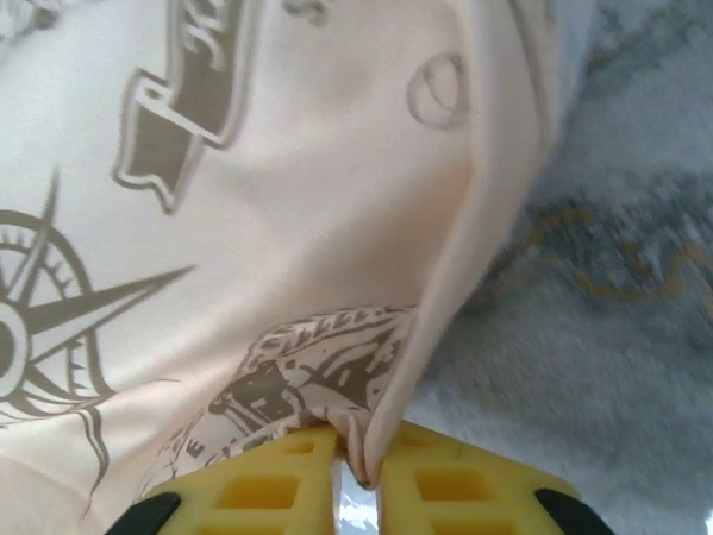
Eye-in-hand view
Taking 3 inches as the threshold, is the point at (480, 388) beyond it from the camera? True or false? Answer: True.
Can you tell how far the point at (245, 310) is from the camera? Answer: 4 inches.
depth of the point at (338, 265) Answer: 4 inches.
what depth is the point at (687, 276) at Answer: 3 inches.
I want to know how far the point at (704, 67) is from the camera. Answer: 3 inches.
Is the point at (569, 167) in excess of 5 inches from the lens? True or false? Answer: False.
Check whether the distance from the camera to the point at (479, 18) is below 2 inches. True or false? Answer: False.
